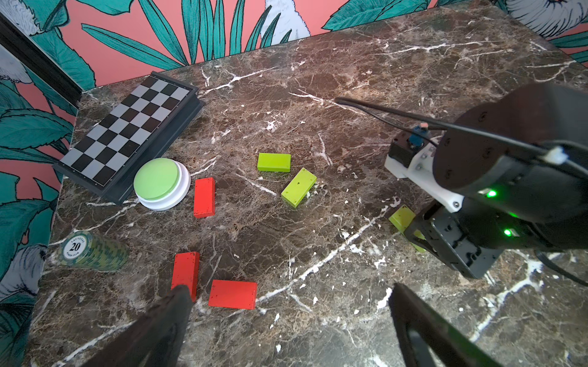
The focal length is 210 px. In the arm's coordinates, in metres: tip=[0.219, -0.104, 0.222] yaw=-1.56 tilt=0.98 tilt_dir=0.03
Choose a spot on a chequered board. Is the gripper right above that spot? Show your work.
Chequered board: at (111, 143)
Going straight down, the gripper lands at: (292, 298)
Gap right in the image: about -0.320 m
Gap up in the image: about 0.226 m
Image right, in the arm's axes = (cos(yaw), sin(yaw)) = (cos(-1.56), sin(-1.56)) = (0.011, -1.000)
Image up, in the arm's axes = (-sin(yaw), cos(yaw)) = (1.000, 0.011)
Move = gap right * image right + gap up * image up = -0.320 * (0.011, -1.000) + 0.226 * (1.000, 0.011) = (0.222, 0.322) m
New position = tip + move = (0.219, -0.104) + (0.222, 0.322) = (0.441, 0.218) m
Distance to move = sqrt(0.222^2 + 0.322^2) = 0.391 m
Lined up (within 0.02 m)? 0.391 >= 0.02, so no
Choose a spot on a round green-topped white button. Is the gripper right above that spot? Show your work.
Round green-topped white button: at (158, 175)
Going straight down, the gripper lands at: (292, 298)
Gap right in the image: about -0.220 m
Gap up in the image: about 0.167 m
Image right, in the arm's axes = (cos(yaw), sin(yaw)) = (cos(-1.56), sin(-1.56)) = (0.011, -1.000)
Image up, in the arm's axes = (-sin(yaw), cos(yaw)) = (1.000, 0.011)
Move = gap right * image right + gap up * image up = -0.220 * (0.011, -1.000) + 0.167 * (1.000, 0.011) = (0.165, 0.222) m
New position = tip + move = (0.219, -0.104) + (0.165, 0.222) = (0.384, 0.118) m
Distance to move = sqrt(0.165^2 + 0.222^2) = 0.277 m
Lined up (within 0.02 m)? 0.277 >= 0.02, so no
